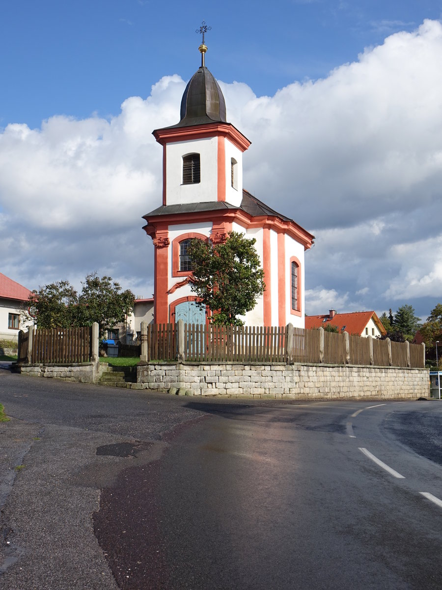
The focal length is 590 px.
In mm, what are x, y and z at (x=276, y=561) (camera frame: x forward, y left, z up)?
(4273, -400, -1931)

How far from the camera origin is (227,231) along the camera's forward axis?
28.6 m

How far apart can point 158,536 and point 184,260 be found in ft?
81.6

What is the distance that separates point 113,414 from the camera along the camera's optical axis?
1322cm

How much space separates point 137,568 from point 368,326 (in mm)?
76703

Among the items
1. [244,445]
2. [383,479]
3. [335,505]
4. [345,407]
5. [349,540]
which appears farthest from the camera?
[345,407]

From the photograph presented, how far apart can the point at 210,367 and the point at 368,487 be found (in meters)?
14.3

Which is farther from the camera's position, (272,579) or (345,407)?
(345,407)

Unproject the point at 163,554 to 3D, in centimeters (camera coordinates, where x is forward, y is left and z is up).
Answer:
(440, 43, -193)

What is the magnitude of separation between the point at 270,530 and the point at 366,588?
132 centimetres

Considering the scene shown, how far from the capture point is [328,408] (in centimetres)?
1853

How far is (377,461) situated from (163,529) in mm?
4605

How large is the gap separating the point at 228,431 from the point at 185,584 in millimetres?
7550

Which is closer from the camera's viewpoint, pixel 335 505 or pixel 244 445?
pixel 335 505

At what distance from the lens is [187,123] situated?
30.5 m

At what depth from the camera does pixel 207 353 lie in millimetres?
21125

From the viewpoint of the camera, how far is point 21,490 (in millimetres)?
6137

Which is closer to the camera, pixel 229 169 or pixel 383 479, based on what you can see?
pixel 383 479

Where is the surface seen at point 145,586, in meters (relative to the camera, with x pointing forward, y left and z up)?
(3.83, 0.49, -1.89)

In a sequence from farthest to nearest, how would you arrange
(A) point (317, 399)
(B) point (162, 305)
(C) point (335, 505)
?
(B) point (162, 305), (A) point (317, 399), (C) point (335, 505)

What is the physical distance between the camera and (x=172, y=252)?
29.5 m

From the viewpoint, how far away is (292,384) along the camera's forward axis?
2241cm

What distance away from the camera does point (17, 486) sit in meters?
6.29
